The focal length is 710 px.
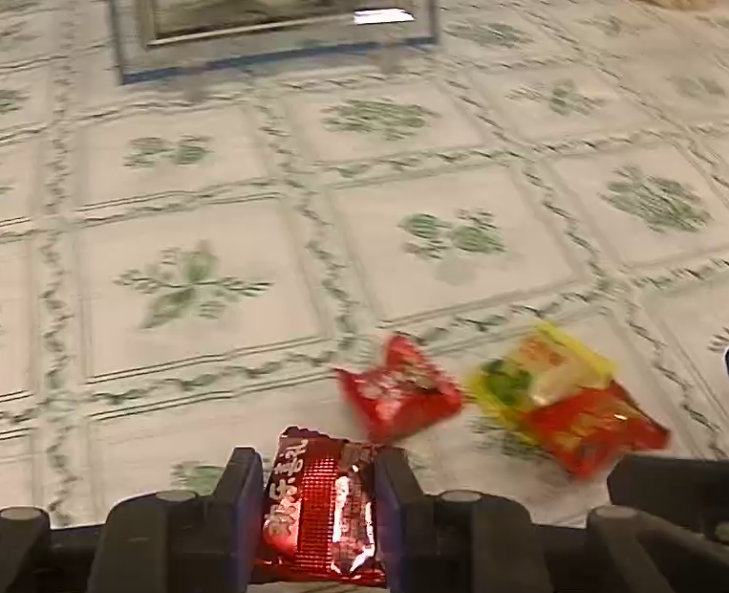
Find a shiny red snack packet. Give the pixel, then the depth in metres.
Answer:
[315,529], 0.138 metres

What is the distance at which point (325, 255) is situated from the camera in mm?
265

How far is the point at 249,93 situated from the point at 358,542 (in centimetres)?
26.3

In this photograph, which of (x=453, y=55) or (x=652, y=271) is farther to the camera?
(x=453, y=55)

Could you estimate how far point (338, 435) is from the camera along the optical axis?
212 millimetres

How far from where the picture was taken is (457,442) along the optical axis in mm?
212

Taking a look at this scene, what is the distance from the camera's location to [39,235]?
266 mm

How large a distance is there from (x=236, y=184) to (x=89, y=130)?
8.9cm

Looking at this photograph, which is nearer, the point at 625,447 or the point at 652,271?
the point at 625,447

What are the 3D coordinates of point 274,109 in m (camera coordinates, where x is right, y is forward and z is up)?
(-0.043, 0.334, 0.090)

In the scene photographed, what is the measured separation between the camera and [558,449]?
19.3 centimetres

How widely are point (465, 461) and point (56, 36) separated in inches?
14.29

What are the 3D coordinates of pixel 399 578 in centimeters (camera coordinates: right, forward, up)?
(0.6, 9.9, -4.1)

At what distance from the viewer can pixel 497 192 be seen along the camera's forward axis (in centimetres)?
29.6

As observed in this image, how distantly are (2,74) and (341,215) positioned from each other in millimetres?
237

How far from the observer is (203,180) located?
29.4cm

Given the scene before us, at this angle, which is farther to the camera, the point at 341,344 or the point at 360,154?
the point at 360,154

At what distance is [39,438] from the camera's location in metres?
0.20
